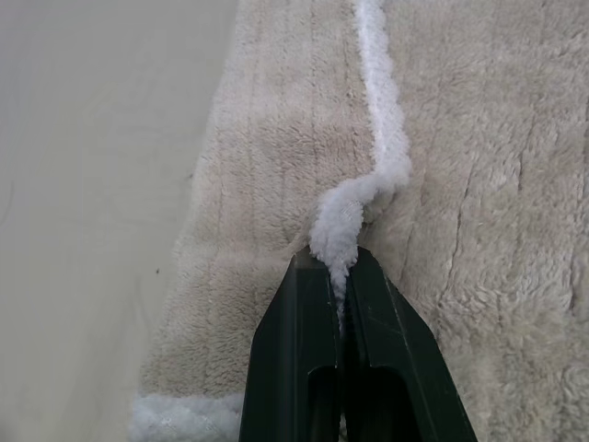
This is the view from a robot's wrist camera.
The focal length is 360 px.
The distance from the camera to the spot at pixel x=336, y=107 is 10.4 cm.
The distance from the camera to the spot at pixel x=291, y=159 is 10.5 cm.
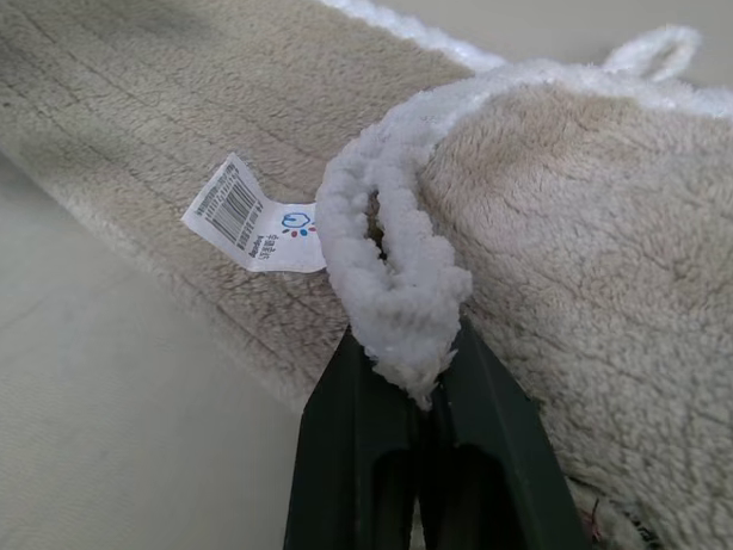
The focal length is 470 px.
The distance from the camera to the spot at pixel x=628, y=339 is 8.0 cm.
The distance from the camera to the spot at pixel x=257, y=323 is 9.8 cm.
